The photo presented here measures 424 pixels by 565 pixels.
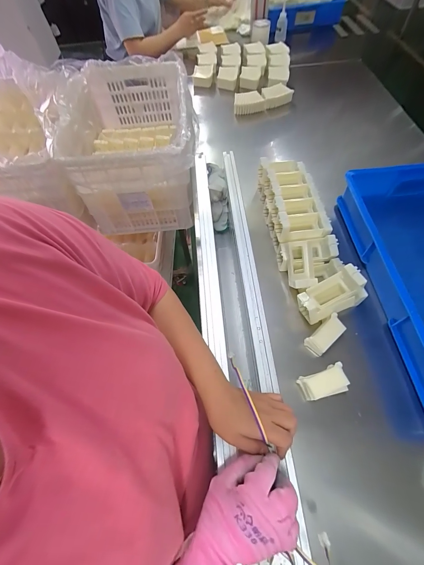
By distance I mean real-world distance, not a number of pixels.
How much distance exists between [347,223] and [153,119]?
0.912 metres

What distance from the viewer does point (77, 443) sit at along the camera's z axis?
188mm

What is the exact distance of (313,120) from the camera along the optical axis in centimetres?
117.5

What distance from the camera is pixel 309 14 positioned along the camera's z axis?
1.509 metres

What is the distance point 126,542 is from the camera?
18.8cm

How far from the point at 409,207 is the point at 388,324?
36.0cm

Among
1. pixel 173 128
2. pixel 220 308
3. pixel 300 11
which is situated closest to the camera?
pixel 220 308

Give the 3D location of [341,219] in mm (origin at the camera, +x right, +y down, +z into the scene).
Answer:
(370, -179, 726)

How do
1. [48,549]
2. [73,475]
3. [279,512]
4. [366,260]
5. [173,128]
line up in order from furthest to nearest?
[173,128] → [366,260] → [279,512] → [73,475] → [48,549]

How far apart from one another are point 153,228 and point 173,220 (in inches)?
3.52

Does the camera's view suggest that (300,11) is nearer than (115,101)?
No

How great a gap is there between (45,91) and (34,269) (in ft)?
3.282

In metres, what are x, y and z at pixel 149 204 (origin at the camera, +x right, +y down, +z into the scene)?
(-0.203, -0.253, 0.833)

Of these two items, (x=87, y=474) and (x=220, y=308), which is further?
(x=220, y=308)

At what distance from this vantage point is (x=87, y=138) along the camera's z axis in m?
0.829

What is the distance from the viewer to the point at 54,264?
0.198 meters

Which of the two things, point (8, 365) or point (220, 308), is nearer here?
point (8, 365)

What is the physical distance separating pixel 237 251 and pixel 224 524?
406 millimetres

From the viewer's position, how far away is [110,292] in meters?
0.245

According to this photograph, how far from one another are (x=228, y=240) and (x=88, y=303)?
1.615 ft

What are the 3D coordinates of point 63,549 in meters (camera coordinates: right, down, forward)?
(-0.093, 0.167, 0.160)

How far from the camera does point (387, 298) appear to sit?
22.26 inches

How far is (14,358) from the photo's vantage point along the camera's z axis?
167 mm
